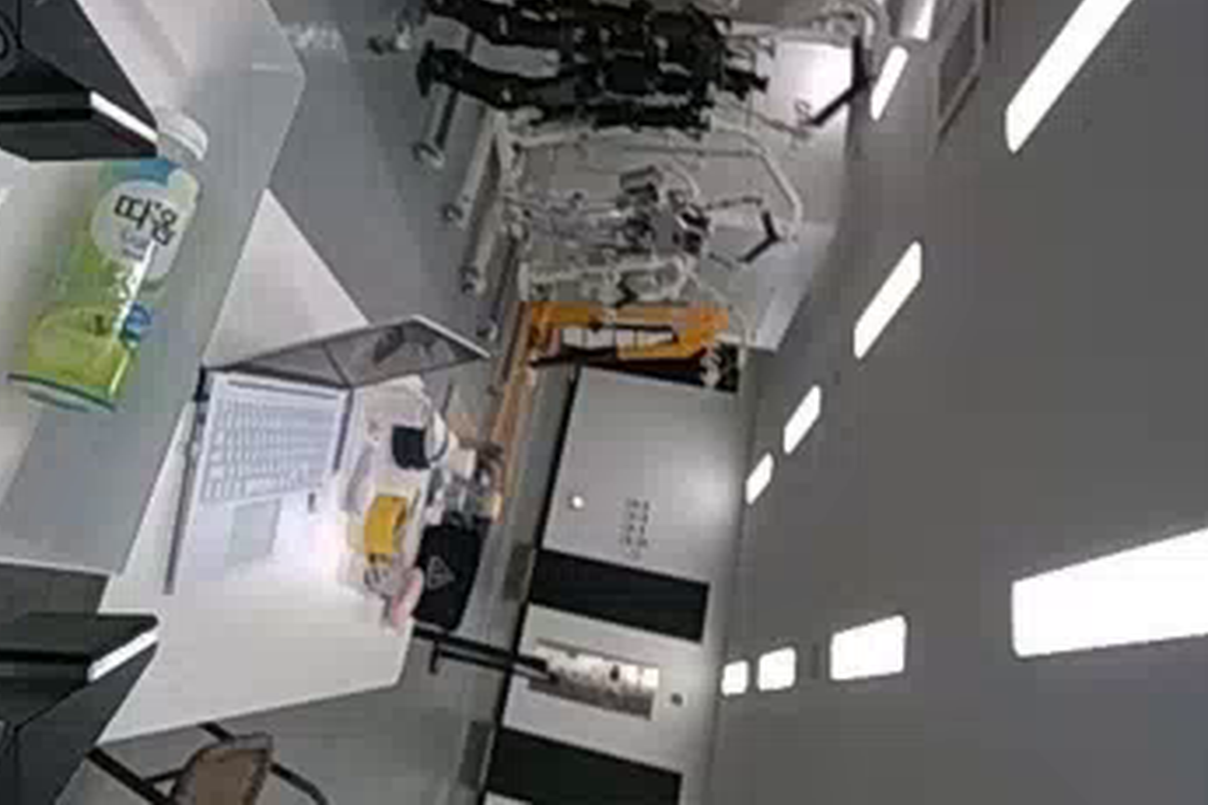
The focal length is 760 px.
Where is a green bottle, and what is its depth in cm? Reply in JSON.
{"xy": [78, 355], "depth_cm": 40.3}
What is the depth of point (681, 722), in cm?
788.9
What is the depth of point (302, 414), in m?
1.01
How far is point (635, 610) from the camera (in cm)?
803.0
